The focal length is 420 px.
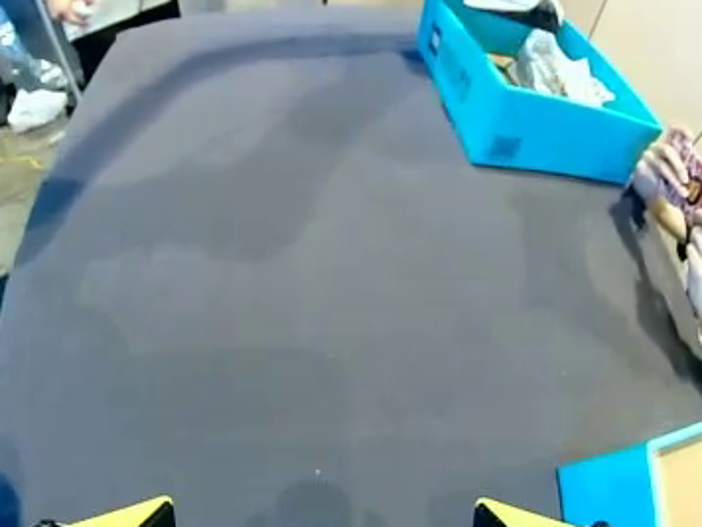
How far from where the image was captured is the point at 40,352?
1.222 feet

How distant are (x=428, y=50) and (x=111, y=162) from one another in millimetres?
561

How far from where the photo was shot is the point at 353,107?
618 mm

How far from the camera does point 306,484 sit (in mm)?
330

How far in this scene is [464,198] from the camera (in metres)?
0.53

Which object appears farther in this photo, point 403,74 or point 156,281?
point 403,74

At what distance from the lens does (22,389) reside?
13.63 inches

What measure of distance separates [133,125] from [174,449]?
510mm

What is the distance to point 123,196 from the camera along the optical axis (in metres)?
0.50

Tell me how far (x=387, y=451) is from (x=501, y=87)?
1.425ft

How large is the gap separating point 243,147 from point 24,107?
2.15m

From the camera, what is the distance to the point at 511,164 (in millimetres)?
568

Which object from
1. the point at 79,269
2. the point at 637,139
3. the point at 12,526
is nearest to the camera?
the point at 12,526

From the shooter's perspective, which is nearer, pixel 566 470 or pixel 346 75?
pixel 566 470

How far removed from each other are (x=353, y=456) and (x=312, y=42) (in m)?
0.73

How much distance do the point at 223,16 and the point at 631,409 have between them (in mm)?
1057

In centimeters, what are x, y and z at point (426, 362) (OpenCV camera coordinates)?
(7.7, 9.7, 40.3)

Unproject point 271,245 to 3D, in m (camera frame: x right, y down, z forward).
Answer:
(-0.089, -0.021, 0.464)

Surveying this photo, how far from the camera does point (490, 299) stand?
0.45 meters

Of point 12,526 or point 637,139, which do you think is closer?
point 12,526

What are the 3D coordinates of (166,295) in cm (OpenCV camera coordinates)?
(-20.1, 2.8, 42.3)

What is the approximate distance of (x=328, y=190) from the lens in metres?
0.52

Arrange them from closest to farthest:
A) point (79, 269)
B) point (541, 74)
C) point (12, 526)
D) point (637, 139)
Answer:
point (12, 526)
point (79, 269)
point (637, 139)
point (541, 74)
